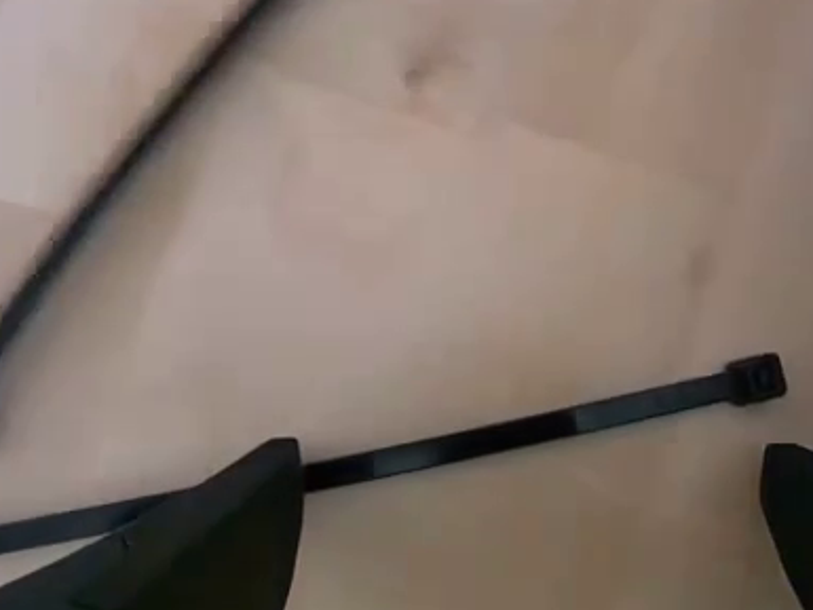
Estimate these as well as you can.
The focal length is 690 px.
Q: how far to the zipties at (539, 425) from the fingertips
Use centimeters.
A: ~0.8 cm
